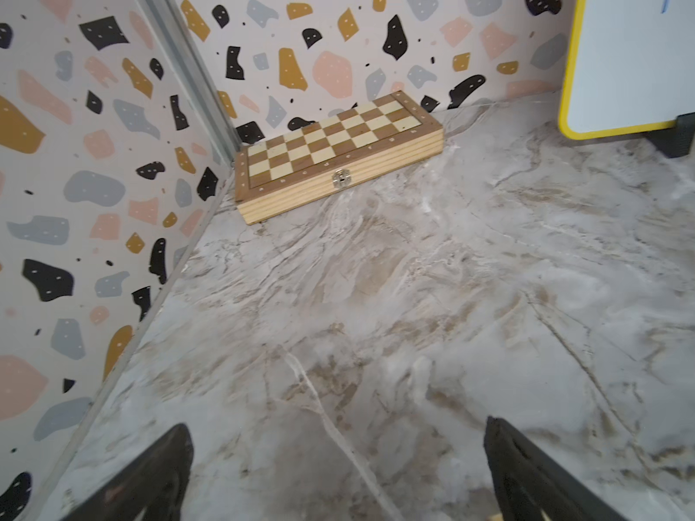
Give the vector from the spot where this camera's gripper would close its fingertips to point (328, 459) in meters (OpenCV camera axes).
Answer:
(-0.009, 0.057, 0.076)

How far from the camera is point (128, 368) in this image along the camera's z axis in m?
0.242

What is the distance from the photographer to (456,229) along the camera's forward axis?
0.266 meters

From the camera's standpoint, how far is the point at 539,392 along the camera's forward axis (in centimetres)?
17.0

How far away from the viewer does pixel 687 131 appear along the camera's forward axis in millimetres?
250

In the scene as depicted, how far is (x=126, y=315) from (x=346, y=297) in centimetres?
26.6

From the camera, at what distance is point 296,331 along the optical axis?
0.230m

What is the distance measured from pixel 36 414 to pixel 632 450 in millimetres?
427

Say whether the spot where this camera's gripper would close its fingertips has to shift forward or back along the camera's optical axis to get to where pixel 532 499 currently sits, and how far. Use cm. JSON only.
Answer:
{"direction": "back", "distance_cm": 2.3}

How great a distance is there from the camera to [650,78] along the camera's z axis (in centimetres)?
25.3

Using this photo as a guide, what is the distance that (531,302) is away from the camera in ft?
0.677

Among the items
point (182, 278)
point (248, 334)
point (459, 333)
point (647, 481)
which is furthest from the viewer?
point (182, 278)

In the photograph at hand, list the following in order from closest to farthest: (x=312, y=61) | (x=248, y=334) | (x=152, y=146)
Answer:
1. (x=248, y=334)
2. (x=152, y=146)
3. (x=312, y=61)

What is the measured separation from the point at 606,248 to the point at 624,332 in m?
0.067

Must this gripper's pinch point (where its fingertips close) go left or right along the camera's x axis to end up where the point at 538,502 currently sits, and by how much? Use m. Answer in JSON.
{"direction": "right", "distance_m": 0.047}

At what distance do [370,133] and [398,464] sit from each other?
30.8cm

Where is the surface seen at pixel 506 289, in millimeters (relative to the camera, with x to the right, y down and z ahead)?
(117, 21, 217)

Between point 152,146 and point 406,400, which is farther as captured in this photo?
point 152,146

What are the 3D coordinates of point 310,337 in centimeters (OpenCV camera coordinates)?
(-2.9, 5.7, 22.5)

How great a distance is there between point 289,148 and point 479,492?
35.6 cm

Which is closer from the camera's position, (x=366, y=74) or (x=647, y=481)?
(x=647, y=481)

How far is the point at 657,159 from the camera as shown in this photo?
0.268 m

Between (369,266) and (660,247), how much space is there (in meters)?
0.209

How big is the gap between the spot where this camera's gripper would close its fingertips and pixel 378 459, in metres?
0.091

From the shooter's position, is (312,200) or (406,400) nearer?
(406,400)

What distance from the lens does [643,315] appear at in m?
0.186

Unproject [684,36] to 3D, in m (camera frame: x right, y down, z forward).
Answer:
(0.262, -0.164, 0.240)
